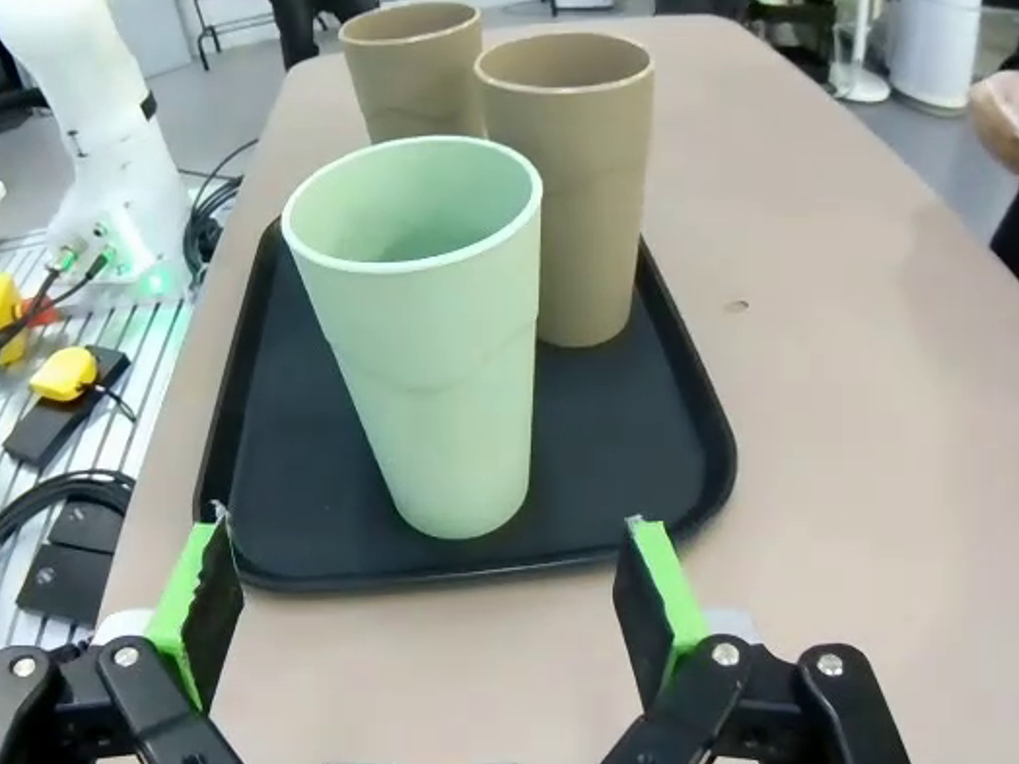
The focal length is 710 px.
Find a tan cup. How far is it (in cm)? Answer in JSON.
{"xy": [568, 96], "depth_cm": 28.0}
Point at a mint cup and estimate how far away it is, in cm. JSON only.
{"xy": [413, 236], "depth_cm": 28.2}
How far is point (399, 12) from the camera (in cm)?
42.5
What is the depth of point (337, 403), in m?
0.39
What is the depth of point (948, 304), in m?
0.37
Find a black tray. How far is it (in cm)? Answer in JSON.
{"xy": [632, 436], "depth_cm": 33.9}
